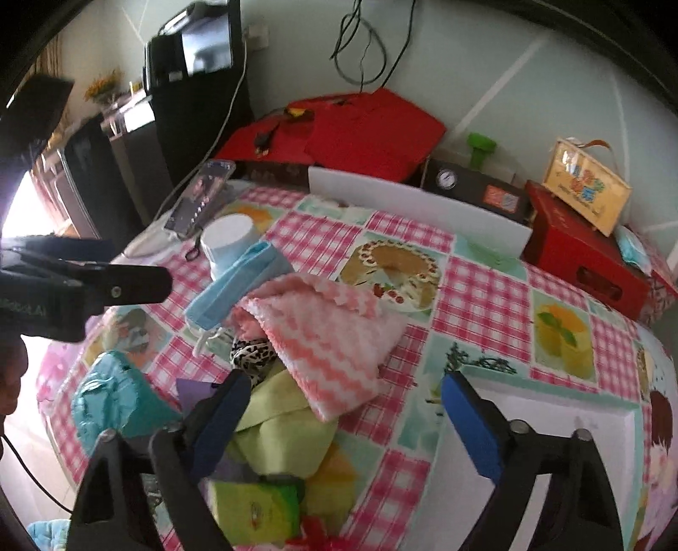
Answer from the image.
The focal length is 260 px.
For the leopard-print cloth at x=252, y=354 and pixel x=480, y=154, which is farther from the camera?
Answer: Pixel x=480, y=154 is more distant.
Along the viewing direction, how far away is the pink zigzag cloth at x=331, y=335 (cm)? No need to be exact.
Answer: 18 cm, roughly.
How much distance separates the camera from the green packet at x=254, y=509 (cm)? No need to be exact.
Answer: The depth is 12 cm.
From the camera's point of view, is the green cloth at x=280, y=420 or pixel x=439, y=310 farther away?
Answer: Pixel x=439, y=310 is the more distant one.
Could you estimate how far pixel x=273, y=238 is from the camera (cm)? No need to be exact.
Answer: I'd say 35 cm.
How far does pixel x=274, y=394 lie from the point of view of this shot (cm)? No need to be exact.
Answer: Roughly 17 cm from the viewpoint.
